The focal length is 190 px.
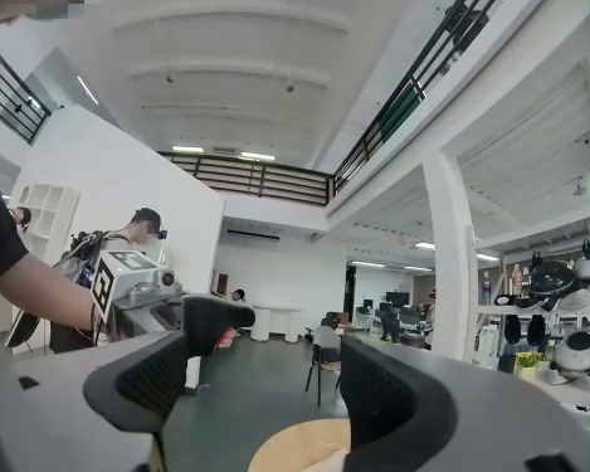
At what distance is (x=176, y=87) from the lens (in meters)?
3.603

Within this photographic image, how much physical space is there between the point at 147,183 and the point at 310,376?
9.215 ft

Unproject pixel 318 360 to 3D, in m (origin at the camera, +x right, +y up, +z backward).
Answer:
(0.281, -1.282, -1.786)

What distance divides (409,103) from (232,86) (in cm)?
405.9

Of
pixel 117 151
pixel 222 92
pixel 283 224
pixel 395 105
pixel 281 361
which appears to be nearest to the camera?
pixel 117 151

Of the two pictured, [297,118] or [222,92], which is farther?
[297,118]

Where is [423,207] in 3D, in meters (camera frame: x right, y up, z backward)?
(2.031, 0.461, -2.815)

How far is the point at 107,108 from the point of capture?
2836mm

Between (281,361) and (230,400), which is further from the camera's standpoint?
(281,361)

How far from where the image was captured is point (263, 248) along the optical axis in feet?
14.321

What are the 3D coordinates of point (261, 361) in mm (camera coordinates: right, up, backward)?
(-475, -1945, -2591)

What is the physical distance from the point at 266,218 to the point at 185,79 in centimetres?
406.5

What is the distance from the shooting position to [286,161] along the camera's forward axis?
6472mm

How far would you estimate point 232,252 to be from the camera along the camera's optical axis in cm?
415.6

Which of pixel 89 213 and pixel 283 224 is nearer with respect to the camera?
pixel 89 213

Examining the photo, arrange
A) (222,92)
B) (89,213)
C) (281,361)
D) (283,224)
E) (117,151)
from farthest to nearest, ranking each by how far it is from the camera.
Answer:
1. (222,92)
2. (283,224)
3. (281,361)
4. (117,151)
5. (89,213)

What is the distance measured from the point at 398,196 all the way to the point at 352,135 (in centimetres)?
344.7

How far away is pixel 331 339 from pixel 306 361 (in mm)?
1127

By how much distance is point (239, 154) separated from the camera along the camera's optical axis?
239.56 inches

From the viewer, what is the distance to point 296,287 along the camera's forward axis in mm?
4376

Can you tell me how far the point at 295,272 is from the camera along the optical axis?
175.05 inches

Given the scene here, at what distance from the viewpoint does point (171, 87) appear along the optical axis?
356.2 cm

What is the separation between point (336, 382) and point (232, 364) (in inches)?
57.73
